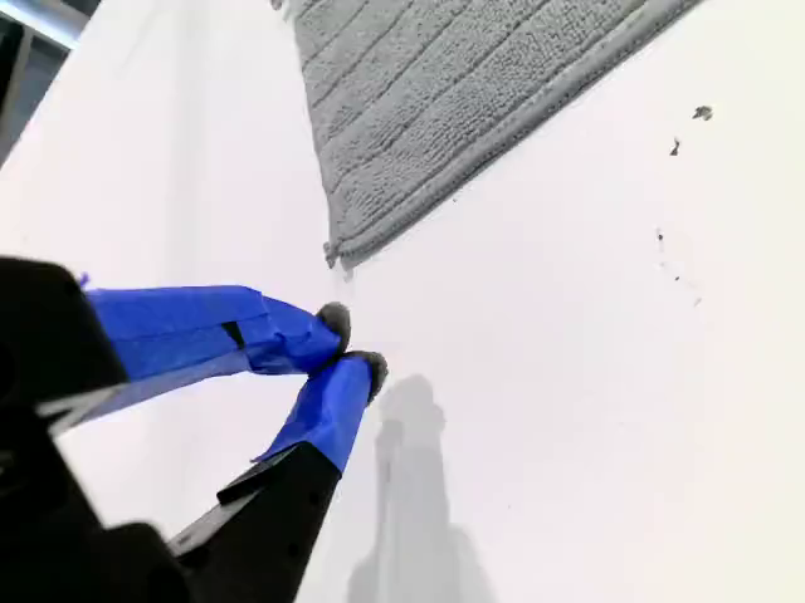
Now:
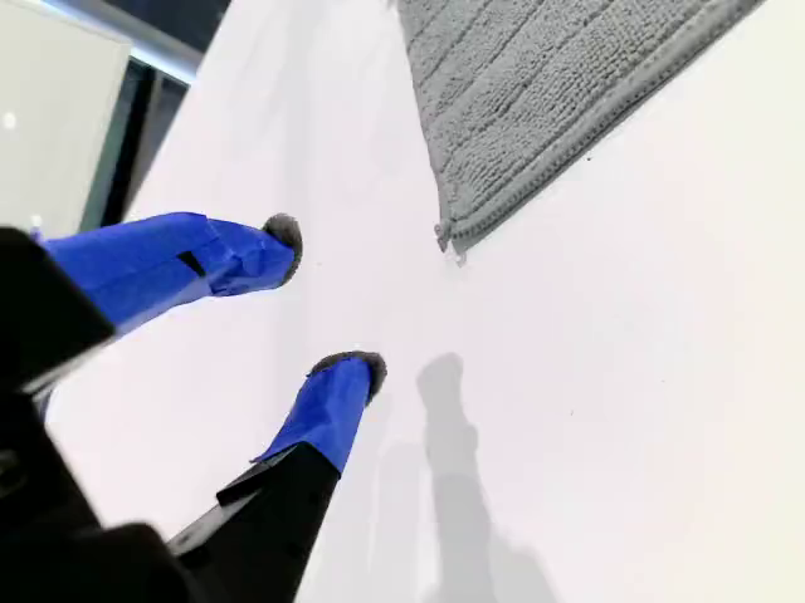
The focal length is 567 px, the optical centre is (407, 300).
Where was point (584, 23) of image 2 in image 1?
[454, 81]
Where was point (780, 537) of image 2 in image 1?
[574, 510]
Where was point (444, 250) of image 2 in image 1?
[332, 267]
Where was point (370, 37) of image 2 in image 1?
[266, 47]
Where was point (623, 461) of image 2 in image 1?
[469, 453]
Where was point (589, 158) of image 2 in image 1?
[454, 200]
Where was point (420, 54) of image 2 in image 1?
[314, 77]
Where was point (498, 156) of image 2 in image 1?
[382, 187]
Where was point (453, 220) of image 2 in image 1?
[341, 239]
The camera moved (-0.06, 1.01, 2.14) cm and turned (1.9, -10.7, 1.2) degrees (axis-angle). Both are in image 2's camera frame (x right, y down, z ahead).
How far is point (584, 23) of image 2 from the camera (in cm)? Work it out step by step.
In image 1: (454, 81)
Lens distortion: small
Without the rotation = (454, 81) rotated by (-1.9, 10.7, -1.2) degrees = (558, 94)
Shift in y = 94 - 23 = 71 px
Pixels from centre = 94 - 300 = -206 px
Depth = (focal length * move down - pixels from centre * move ahead) / shift = (567 * 1.01 - (-206) * 2.14) / 71 = (572.67 - (-440.84)) / 71 = 1013.51 / 71 = 14.3 cm
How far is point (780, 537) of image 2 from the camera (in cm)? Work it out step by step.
In image 1: (574, 510)
Lens distortion: small
Without the rotation = (574, 510) rotated by (-1.9, 10.7, -1.2) degrees = (706, 544)
Shift in x = 706 - 780 = -74 px
Pixels from centre = 706 - 407 = 299 px
Depth = (focal length * move right - pixels from centre * move ahead) / shift = (567 * (-0.06) - 299 * 2.14) / (-74) = (-34.02 - 639.86) / (-74) = -673.88 / (-74) = 9.1 cm
